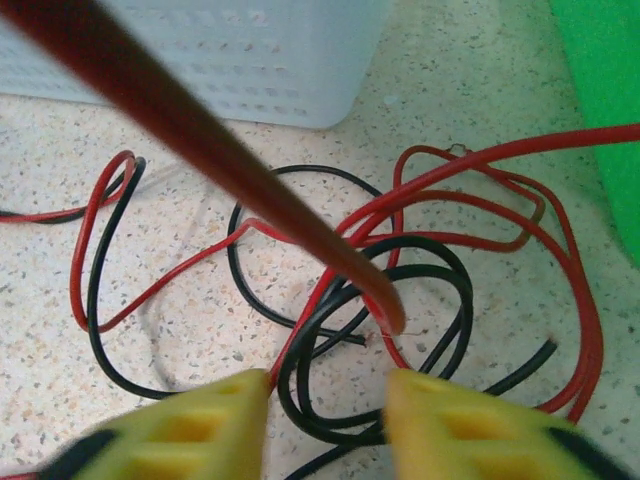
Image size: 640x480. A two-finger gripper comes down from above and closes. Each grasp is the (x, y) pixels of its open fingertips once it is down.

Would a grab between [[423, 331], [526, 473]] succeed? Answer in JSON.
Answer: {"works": false, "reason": "slips"}

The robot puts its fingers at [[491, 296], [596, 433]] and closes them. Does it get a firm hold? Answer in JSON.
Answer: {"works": true}

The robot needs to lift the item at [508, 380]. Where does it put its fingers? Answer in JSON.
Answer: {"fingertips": [[493, 339], [558, 402]]}

